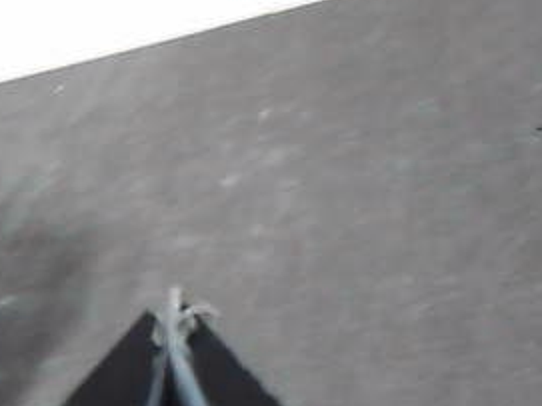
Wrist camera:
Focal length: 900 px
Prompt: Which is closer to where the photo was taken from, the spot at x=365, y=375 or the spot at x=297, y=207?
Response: The spot at x=365, y=375.

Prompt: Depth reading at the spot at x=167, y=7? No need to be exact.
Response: 0.79 m.

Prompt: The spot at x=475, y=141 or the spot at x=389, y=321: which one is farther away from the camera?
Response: The spot at x=475, y=141.

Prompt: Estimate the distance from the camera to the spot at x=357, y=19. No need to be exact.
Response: 0.72 m.

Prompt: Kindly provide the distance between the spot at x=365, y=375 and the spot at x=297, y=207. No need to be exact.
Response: 0.14 m.

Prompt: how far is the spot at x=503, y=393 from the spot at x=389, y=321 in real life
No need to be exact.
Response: 0.07 m.

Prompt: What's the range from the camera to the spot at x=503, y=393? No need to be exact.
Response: 0.37 m.

